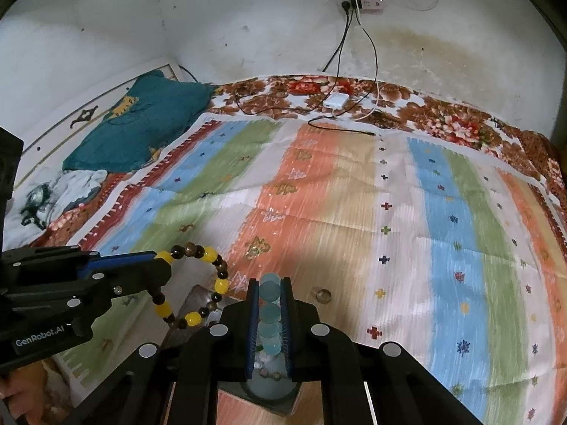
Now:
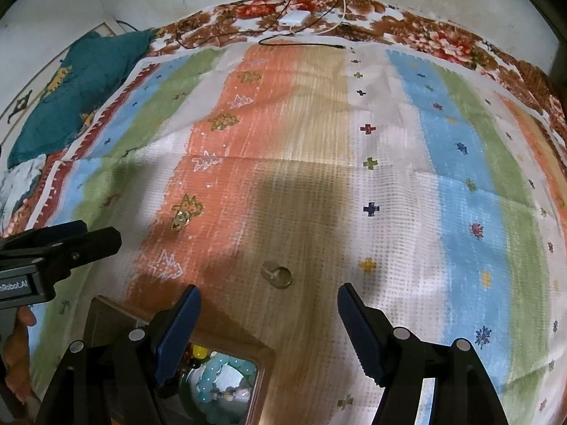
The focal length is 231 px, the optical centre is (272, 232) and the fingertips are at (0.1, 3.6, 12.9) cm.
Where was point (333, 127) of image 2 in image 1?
[363, 204]
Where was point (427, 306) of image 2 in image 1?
[419, 321]
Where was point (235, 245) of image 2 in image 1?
[293, 274]
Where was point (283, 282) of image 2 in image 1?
[324, 299]
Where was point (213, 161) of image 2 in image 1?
[278, 217]
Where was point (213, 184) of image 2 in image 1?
[278, 233]
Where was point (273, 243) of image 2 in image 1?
[319, 275]
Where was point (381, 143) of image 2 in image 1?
[395, 217]
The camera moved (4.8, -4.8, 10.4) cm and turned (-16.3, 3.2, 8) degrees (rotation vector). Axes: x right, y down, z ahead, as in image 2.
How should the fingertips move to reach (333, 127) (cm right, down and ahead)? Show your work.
Same point in image 1: (363, 204)
Lens distortion: too large to triangulate
Depth by eye: about 26.1 cm
Right of the camera: about 7.6 cm
Down from the camera: about -13.1 cm
From the fingertips = (right, down, depth) - fingertips = (7.6, -13.1, 26.1) - (0.1, 3.6, 12.9) = (7.5, -16.7, 13.2) cm
Would closing now pinch that exact spot? no
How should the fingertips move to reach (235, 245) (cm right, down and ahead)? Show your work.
Same point in image 1: (293, 274)
Lens distortion: small
Without the rotation = (293, 274) rotated by (16.3, -3.2, -8) degrees = (281, 206)
Parallax in x = 281 - 235 = 46 px
Pixels from centre = 281 - 272 = 9 px
Depth = (focal length * move right - pixels from centre * move ahead) / parallax = (231 * 4.8 - 9 * 10.4) / 46 = (1108.8 - 93.6) / 46 = 1015.2 / 46 = 22.1 cm
Right of the camera = (x - centre x) * depth / focal length = (235 - 272) * 22.1 / 231 = -3.5 cm
Down from the camera = (y - centre y) * depth / focal length = (245 - 232) * 22.1 / 231 = 1.2 cm
From the fingertips = (right, down, depth) - fingertips = (-3.5, 1.2, 22.1) - (0.1, 3.6, 12.9) = (-3.6, -2.4, 9.2) cm
Would closing now pinch that exact spot? no
